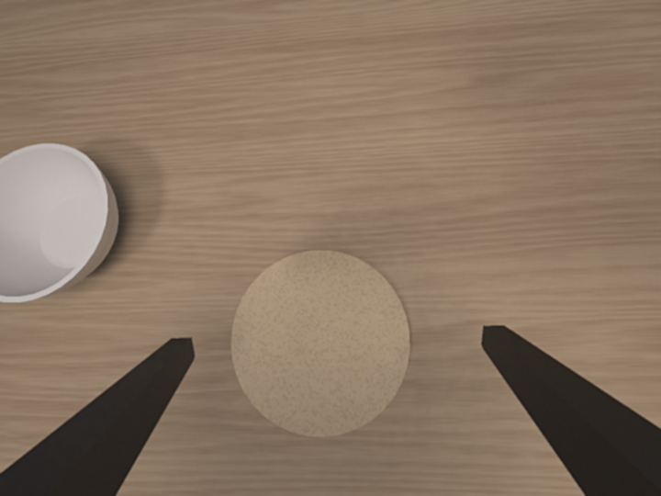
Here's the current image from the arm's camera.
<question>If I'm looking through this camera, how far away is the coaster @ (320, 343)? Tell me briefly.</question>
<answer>Roughly 0.177 metres.</answer>
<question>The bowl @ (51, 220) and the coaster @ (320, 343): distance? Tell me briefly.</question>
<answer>Somewhere around 0.197 metres.</answer>
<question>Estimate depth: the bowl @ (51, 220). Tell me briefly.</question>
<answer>Maybe 0.208 metres.</answer>
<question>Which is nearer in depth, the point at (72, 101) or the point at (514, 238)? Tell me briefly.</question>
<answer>The point at (514, 238).</answer>
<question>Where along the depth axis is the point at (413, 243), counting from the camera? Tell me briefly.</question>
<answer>Approximately 0.188 metres.</answer>
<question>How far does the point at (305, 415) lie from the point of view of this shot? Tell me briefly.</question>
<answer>0.170 metres from the camera.</answer>
